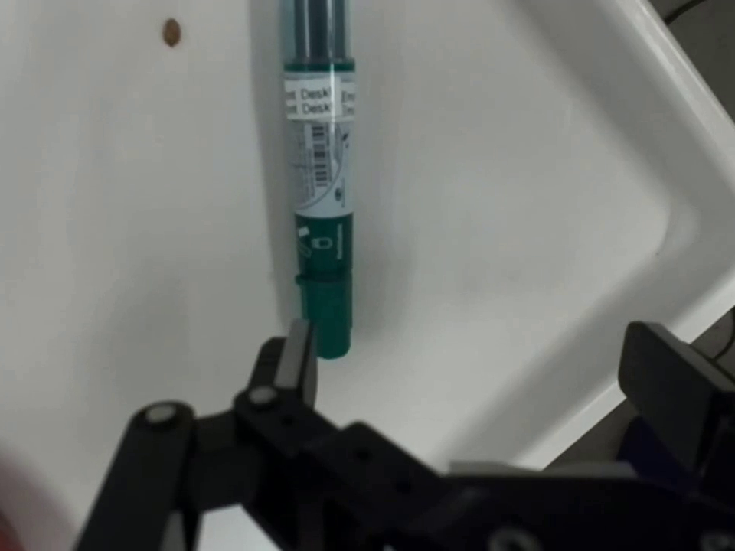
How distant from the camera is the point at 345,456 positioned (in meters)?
0.092

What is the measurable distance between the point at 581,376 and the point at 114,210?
0.183 m

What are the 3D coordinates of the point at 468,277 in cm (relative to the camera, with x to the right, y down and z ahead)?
(3.9, 0.1, 21.8)

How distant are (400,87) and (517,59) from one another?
4.2 centimetres

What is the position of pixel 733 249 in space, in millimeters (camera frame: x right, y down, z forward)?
(133, -10, 207)

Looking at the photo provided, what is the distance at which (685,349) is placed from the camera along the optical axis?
5.48 inches

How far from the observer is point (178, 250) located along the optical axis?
0.200m

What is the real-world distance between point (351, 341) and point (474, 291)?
0.170 feet

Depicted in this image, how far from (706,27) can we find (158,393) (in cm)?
110.3

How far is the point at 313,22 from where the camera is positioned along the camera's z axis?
16.4cm

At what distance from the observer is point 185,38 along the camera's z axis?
178 mm

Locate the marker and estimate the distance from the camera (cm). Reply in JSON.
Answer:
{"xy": [322, 177], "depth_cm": 17.8}

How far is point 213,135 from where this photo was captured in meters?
0.189

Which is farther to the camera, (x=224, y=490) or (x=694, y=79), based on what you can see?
(x=694, y=79)

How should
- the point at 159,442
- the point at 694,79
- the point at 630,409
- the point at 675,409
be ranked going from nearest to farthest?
the point at 159,442 < the point at 675,409 < the point at 694,79 < the point at 630,409

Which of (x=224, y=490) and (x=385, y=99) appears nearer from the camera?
(x=224, y=490)

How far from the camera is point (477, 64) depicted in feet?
0.632

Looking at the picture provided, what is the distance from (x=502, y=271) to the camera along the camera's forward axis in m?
0.219
